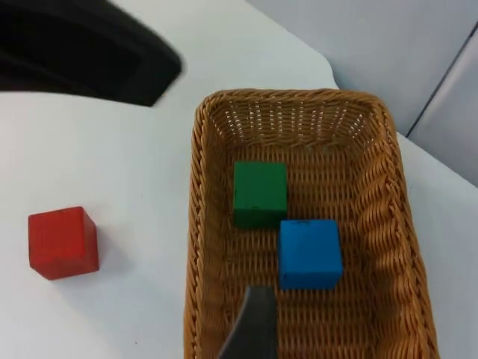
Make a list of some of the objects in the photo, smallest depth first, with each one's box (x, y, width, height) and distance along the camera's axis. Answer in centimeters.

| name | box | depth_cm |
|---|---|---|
| blue cube | [279, 220, 64, 69] | 38.9 |
| red cube | [28, 206, 71, 74] | 40.5 |
| green cube | [233, 162, 54, 67] | 41.8 |
| brown wicker basket | [184, 90, 254, 268] | 49.5 |

